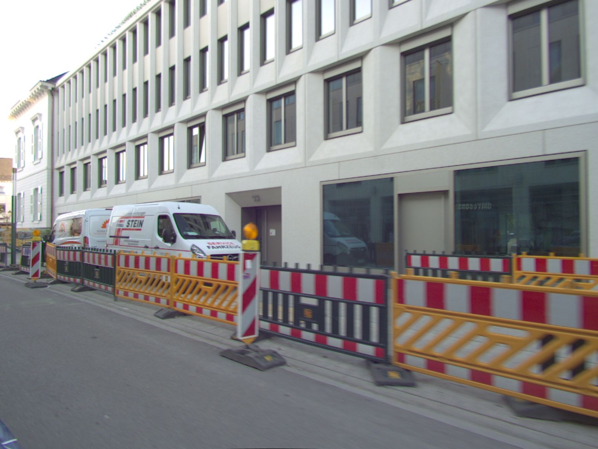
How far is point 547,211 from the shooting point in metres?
8.09

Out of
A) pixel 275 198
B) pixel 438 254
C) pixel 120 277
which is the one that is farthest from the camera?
pixel 275 198

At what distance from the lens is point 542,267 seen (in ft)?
23.8

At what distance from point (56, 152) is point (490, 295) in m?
32.3

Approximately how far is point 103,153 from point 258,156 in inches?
575

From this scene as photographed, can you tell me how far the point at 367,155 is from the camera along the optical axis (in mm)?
10707

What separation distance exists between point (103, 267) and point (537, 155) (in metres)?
9.91

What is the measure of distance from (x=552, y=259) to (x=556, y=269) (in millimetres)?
194

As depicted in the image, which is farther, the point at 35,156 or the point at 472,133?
the point at 35,156

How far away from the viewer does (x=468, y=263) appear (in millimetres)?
8003

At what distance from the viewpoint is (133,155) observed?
20342mm

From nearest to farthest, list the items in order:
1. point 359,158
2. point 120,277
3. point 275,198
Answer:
point 120,277 < point 359,158 < point 275,198

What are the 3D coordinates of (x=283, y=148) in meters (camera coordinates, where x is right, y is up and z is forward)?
(-0.57, 2.63, 13.24)

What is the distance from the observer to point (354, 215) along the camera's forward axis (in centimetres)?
1098

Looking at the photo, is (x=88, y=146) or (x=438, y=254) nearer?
(x=438, y=254)

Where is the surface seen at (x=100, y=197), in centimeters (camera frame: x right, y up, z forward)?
(-1247, 164, 2268)

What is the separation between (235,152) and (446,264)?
31.4 feet

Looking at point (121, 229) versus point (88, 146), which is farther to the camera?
point (88, 146)

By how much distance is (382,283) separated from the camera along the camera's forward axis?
10.4 m

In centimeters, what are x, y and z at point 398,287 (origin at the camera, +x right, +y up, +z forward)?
(264, -164, 1014)

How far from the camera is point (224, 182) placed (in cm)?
1475

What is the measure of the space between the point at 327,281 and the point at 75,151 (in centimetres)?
2365

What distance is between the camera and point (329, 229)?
1162cm
